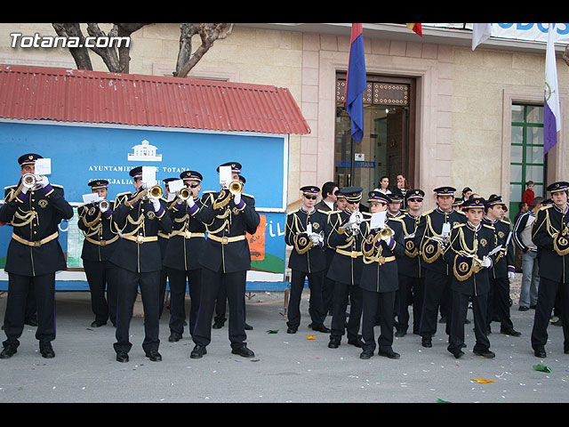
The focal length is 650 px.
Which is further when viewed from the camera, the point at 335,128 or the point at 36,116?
the point at 335,128

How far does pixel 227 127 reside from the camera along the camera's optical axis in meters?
9.80

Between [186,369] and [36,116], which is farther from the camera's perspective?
[36,116]

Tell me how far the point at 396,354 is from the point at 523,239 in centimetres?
480

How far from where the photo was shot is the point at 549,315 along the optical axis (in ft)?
26.5

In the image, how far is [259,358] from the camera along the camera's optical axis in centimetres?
748

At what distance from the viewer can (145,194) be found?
23.5 feet

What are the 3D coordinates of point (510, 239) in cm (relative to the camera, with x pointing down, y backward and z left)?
(42, -1023, -358)

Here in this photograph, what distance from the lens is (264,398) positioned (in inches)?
229

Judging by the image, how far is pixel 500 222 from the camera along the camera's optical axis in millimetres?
9586

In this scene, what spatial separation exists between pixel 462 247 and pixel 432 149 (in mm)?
9348

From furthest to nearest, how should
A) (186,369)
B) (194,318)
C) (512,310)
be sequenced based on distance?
(512,310) > (194,318) > (186,369)

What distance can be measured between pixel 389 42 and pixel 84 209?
407 inches

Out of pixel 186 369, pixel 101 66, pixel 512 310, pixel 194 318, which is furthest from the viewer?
pixel 101 66

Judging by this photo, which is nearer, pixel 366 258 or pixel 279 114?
pixel 366 258

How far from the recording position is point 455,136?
17.1 meters

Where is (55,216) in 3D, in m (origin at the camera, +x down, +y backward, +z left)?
(0.04, -7.66, 2.71)

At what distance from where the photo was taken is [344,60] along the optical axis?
639 inches

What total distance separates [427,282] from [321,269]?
5.00 ft

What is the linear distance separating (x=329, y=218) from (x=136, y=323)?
3.24 meters

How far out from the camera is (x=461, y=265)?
25.7 ft

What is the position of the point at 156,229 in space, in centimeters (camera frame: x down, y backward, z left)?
(19, -752, 149)

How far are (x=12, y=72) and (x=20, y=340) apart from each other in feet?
13.4
